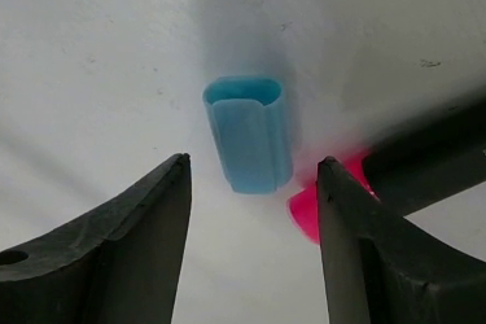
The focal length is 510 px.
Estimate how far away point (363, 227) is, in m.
0.09
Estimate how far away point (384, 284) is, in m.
0.06
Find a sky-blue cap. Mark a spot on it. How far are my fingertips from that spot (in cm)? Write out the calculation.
Where the fingertips would meet: at (251, 165), depth ≈ 14.9 cm
Sky-blue cap: at (244, 106), depth ≈ 13.8 cm
Forward = object depth − fingertip depth = 13.8 − 14.9 = -1.1 cm
Right of the fingertips ≈ -0.2 cm
Down from the fingertips ≈ -1.7 cm
Straight-line distance = √(forward² + right² + down²) = √((-1.1)² + (-0.2)² + (-1.7)²) = 2.0 cm
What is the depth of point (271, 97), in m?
0.14
